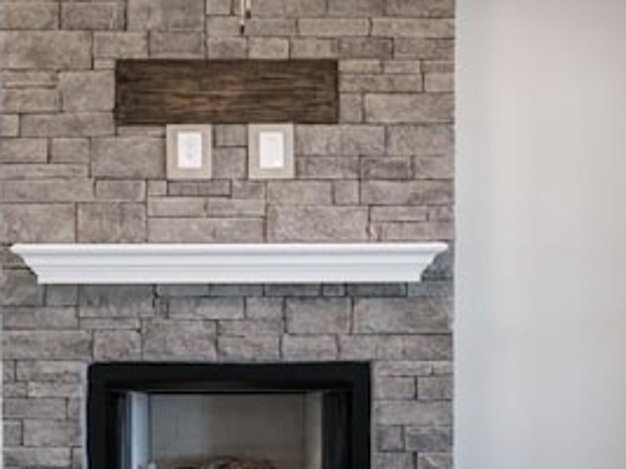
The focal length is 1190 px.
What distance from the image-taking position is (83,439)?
3.89 meters

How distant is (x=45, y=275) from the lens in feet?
12.3

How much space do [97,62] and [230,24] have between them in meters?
0.46

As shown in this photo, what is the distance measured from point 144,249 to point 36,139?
53cm

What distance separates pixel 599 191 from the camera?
4.41 m

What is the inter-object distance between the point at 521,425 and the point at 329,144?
1298 millimetres

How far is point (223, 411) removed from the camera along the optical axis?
13.9 feet

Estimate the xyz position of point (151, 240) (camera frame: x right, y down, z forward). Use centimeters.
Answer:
(-53, 2, 388)

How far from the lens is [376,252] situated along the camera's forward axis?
3.79m

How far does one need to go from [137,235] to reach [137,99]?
0.45m

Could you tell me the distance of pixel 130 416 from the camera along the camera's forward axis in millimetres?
4078

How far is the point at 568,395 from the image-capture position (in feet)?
14.4

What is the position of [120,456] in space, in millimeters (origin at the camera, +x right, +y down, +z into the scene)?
(-657, 757, 3987)

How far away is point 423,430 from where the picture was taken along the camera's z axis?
397 cm

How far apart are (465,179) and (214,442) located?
4.34 ft

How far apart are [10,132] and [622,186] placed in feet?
7.20

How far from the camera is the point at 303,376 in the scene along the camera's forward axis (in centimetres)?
395

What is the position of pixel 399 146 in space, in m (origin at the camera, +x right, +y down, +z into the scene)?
(0.28, -0.29, 3.98)
